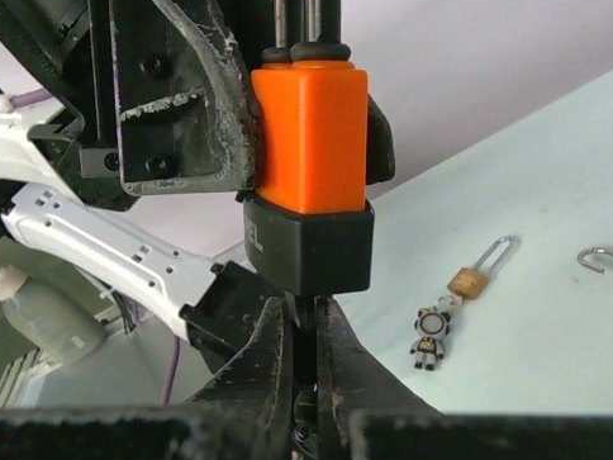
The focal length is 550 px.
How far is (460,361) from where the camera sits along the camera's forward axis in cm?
46.4

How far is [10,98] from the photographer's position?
1.248ft

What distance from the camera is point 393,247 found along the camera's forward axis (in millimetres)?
623

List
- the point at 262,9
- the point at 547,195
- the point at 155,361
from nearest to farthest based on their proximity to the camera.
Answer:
1. the point at 262,9
2. the point at 547,195
3. the point at 155,361

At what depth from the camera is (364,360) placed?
3.82 inches

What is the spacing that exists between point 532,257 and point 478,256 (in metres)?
0.055

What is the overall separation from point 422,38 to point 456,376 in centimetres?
42.3

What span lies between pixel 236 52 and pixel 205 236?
0.701 meters

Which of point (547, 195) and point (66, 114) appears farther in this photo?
point (547, 195)

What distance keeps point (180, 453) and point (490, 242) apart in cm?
55.2

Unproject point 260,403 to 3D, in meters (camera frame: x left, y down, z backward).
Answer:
(0.007, 0.025, -0.077)

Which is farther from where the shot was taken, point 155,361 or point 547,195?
point 155,361

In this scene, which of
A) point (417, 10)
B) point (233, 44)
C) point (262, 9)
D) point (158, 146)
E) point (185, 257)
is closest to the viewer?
point (233, 44)

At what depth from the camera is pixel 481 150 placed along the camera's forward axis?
670 mm

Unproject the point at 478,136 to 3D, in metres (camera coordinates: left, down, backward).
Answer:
(-0.238, -0.129, -0.757)

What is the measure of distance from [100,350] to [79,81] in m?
0.617

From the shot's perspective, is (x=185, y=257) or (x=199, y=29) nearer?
(x=199, y=29)

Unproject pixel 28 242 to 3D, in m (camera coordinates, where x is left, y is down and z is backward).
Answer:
(0.251, 0.012, -0.491)

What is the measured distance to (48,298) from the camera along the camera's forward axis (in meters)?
0.755

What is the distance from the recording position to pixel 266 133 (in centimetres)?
10.8

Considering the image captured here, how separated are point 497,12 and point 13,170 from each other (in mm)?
568

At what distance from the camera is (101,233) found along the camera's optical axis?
47.2cm

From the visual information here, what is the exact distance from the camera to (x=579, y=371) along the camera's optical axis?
1.318ft
